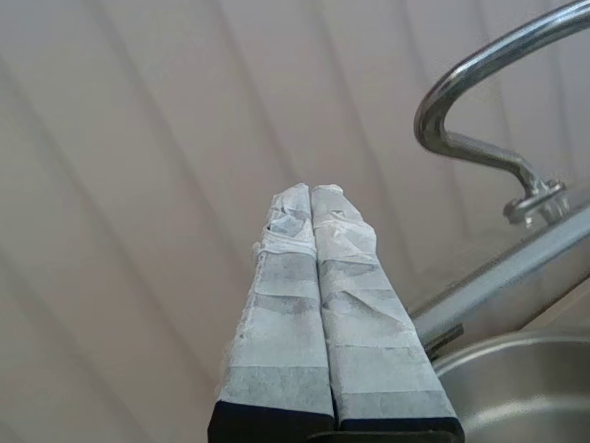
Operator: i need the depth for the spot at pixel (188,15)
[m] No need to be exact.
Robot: 0.31 m
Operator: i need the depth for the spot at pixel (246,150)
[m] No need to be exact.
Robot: 0.36 m
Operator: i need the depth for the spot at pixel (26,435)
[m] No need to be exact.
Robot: 0.35 m
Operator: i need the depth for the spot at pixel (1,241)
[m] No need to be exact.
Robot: 0.31 m
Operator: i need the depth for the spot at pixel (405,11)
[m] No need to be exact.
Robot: 0.37 m
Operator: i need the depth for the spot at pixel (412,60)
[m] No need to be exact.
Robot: 0.39 m
